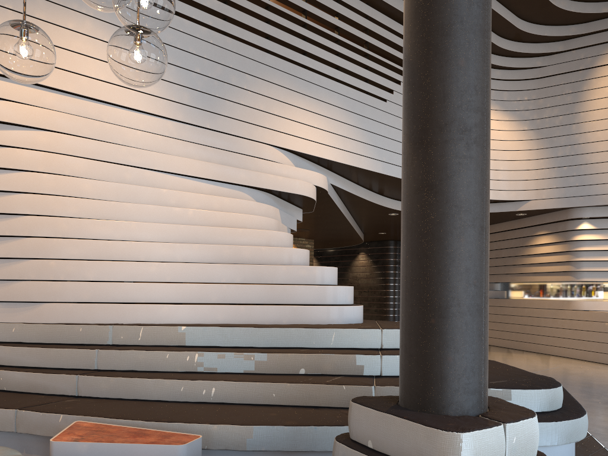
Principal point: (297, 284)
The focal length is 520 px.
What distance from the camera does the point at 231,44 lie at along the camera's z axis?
5652 mm

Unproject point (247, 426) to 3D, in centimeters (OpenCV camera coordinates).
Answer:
(-31, 88, 326)

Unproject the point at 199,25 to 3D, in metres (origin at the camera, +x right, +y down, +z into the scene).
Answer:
(-1.01, -2.66, 5.37)

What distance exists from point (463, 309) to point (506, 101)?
8.63 m

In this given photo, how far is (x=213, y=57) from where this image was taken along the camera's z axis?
5.49m

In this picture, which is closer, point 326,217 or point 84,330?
point 84,330

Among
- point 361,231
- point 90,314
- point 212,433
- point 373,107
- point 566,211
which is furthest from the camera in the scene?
point 361,231

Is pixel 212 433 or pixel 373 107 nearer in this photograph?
pixel 212 433

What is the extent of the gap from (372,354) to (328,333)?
42 centimetres

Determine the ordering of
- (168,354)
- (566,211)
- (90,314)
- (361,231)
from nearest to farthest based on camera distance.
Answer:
(168,354) < (90,314) < (566,211) < (361,231)

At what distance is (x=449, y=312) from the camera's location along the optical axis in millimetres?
2125

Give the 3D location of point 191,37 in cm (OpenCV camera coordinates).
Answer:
(-108, -251, 531)

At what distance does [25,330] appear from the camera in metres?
4.33

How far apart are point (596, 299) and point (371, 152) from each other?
564 centimetres

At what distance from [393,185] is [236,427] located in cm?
591

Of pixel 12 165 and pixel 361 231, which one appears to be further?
pixel 361 231

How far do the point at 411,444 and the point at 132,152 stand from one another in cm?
392

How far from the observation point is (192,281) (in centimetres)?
460

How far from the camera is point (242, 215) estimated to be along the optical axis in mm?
5299

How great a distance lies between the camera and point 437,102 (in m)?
2.15

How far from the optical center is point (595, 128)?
881 centimetres

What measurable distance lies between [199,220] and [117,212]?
0.76 meters

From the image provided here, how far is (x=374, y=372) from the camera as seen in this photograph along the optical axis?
3992 mm
